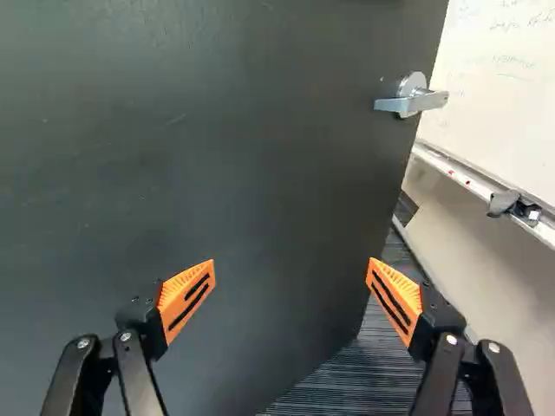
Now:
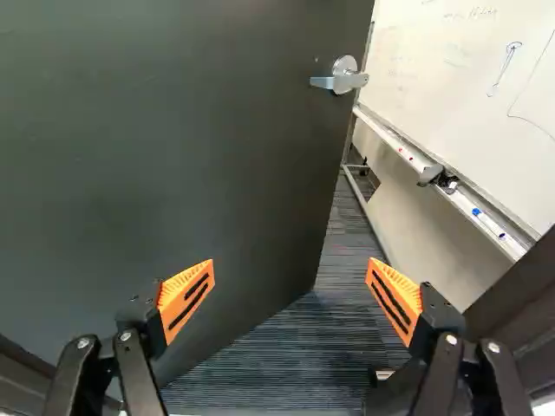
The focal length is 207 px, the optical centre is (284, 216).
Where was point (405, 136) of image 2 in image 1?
[455, 157]
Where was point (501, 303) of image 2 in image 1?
out of view
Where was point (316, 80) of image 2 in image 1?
[382, 102]
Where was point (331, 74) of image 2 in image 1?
[398, 94]
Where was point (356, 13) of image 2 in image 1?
[426, 23]
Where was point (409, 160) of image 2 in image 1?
[466, 184]
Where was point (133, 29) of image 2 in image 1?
[169, 51]
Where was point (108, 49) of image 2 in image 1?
[136, 79]
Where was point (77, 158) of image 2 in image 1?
[93, 221]
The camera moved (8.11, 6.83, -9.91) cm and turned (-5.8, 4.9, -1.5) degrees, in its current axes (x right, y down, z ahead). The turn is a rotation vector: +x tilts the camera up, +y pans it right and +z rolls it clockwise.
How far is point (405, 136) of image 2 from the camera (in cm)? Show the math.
Match in image 1: (455, 157)
Lens distortion: small
Corrected for the turn = (455, 157) rotated by (5.8, -4.9, 1.5) degrees = (434, 142)
Disparity in x = 434 - 405 = 29 px
Pixels from centre = 434 - 284 = 150 px
Depth = (focal length * move right - pixels from centre * move ahead) / disparity = (207 * 8.11 - 150 * (-9.91)) / 29 = (1678.77 - (-1486.5)) / 29 = 3165.27 / 29 = 109.1 cm
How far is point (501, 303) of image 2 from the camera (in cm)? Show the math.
Match in image 1: out of view, so can't triangulate
Depth by eye ~ 28.9 cm
